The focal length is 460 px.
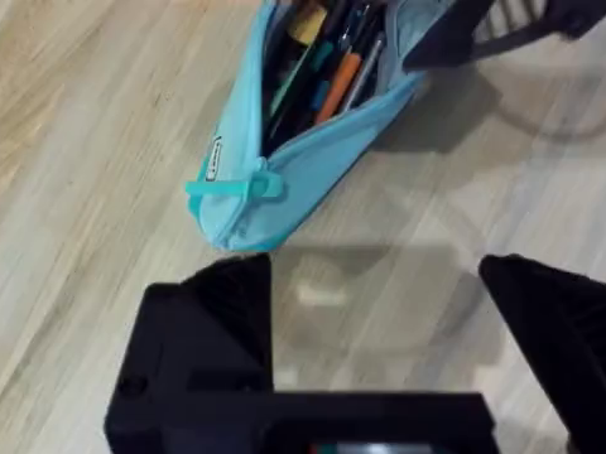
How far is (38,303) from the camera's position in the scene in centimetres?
36.9

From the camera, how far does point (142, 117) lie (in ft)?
1.26

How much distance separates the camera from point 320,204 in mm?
363

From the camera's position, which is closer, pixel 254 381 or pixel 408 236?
pixel 254 381

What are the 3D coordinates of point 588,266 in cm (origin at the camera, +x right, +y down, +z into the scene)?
(20.6, 2.9, 34.6)

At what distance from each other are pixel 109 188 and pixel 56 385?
0.17 meters

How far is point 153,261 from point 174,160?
8.5 cm

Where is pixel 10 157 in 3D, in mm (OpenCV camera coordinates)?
(-255, -61, 386)

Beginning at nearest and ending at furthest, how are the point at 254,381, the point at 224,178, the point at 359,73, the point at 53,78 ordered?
the point at 254,381 → the point at 224,178 → the point at 359,73 → the point at 53,78

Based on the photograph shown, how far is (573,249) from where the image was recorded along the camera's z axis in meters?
0.35

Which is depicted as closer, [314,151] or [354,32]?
[314,151]

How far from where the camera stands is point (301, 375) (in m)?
0.35

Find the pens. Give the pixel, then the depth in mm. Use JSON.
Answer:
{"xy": [317, 69], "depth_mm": 334}

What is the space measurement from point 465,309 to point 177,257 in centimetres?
22.5

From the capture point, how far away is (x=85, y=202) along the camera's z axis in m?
0.38

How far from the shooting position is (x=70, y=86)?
39.1 centimetres

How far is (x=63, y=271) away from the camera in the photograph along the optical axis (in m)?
0.37

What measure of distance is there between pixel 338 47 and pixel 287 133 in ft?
0.24

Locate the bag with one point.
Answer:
(289, 177)
